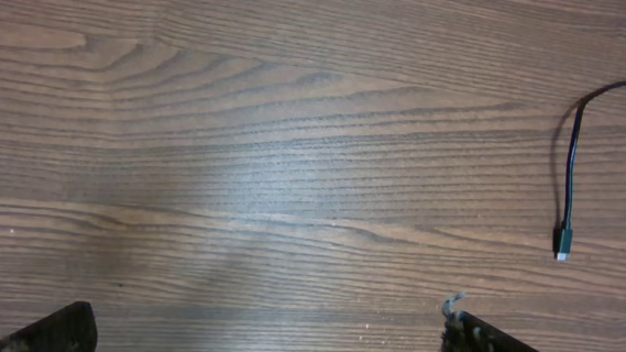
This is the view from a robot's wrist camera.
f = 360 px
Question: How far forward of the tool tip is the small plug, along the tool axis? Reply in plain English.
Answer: Looking down the gripper's axis, the fingertips are behind the small plug by 20.7 cm.

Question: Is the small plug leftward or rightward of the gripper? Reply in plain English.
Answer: To grasp the small plug, the jaws have to slide right.

